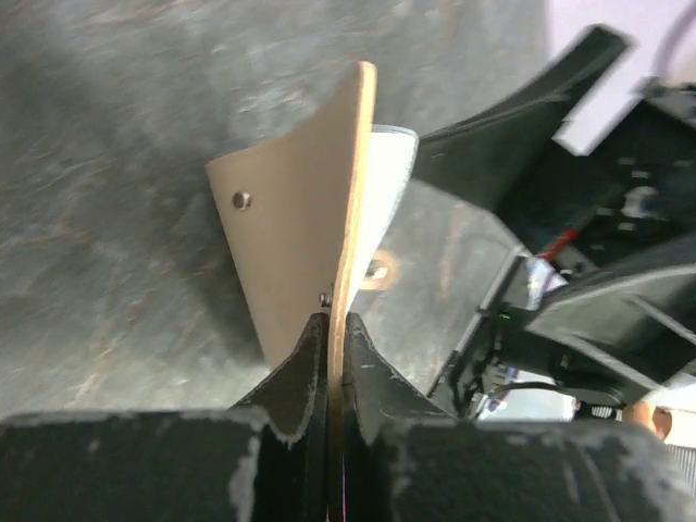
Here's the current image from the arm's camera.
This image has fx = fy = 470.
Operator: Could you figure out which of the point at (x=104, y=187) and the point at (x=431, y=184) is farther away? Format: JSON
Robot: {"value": "point at (x=431, y=184)"}
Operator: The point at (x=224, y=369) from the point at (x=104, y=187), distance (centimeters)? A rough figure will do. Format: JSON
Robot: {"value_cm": 10}
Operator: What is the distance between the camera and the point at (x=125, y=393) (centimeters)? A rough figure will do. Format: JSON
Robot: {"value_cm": 18}
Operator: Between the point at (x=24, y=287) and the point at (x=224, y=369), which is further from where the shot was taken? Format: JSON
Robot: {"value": "point at (x=224, y=369)"}
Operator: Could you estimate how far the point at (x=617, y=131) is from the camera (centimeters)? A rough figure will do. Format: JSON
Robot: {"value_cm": 22}
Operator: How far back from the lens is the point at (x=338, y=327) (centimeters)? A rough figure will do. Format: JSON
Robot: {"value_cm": 12}
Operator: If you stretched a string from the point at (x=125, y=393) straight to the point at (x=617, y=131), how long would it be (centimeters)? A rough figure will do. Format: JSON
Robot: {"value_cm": 24}
